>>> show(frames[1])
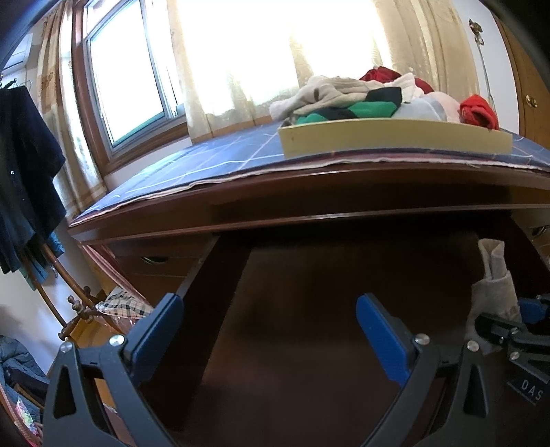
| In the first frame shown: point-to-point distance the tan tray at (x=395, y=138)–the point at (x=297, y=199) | 108 mm |
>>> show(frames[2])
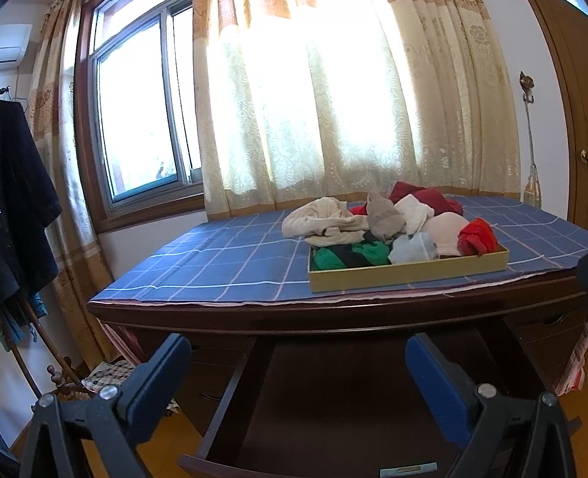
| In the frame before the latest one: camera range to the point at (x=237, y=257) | 285 mm |
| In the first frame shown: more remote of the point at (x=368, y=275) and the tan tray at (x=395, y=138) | The point at (x=368, y=275) |
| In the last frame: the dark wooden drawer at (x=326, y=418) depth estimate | 294 mm |
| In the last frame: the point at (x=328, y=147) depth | 778 mm |
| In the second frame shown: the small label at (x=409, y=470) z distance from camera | 190 mm |
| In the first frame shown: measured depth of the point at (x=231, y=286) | 264 mm |
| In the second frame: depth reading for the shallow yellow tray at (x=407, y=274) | 311 mm |
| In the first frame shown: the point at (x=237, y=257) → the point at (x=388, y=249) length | 216 mm |
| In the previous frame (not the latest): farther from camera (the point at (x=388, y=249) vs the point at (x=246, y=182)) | The point at (x=388, y=249) |
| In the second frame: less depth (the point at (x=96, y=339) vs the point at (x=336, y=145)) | The point at (x=336, y=145) |
